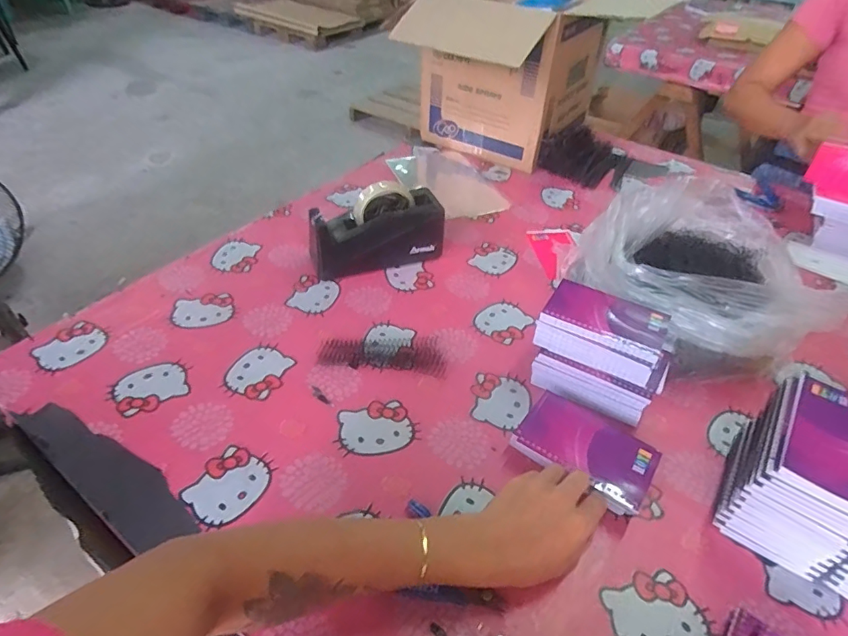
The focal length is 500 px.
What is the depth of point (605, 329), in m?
0.57
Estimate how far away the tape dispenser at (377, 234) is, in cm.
77.1
